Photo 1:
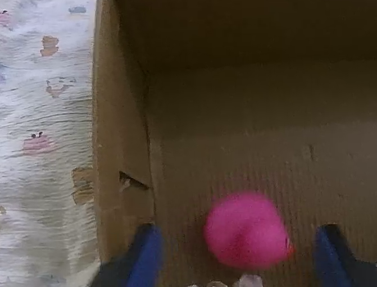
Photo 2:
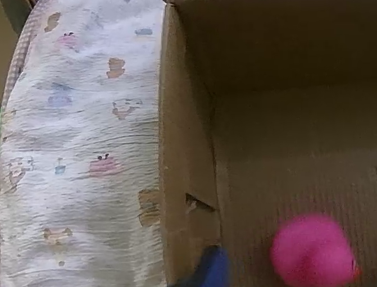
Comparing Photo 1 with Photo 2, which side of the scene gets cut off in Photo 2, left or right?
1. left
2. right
2.
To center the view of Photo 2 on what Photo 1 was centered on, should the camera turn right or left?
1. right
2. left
1.
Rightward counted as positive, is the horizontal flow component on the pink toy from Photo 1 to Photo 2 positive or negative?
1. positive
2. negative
1.
